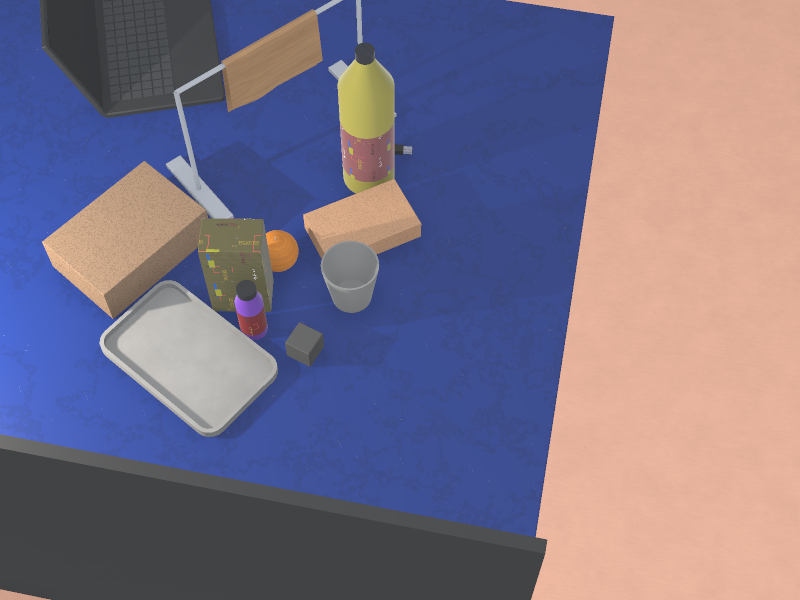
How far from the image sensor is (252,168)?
6.848ft

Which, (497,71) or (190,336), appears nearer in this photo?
(190,336)

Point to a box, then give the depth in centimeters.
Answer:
(234, 259), 180.8 centimeters

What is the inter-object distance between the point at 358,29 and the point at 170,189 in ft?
1.349

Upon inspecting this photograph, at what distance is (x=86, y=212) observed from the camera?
195.0cm

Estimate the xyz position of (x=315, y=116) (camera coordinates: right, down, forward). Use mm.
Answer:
(-149, -324, 2146)

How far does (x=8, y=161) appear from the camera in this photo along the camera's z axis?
2.094 m

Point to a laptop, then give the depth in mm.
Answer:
(134, 52), 2205 mm

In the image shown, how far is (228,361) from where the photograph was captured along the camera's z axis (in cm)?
189.1

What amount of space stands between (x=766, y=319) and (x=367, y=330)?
115.0 centimetres

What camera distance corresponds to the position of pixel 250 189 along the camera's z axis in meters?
2.064

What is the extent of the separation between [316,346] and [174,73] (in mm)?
633

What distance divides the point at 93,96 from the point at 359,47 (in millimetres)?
550

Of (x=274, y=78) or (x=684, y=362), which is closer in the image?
(x=274, y=78)

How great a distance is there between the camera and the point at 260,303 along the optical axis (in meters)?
1.846

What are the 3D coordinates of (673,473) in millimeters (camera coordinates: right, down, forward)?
(562, 357, 2497)

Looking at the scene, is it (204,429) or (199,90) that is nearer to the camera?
(204,429)

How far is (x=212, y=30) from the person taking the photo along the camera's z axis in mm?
2234

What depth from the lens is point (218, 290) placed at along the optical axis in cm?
188.5
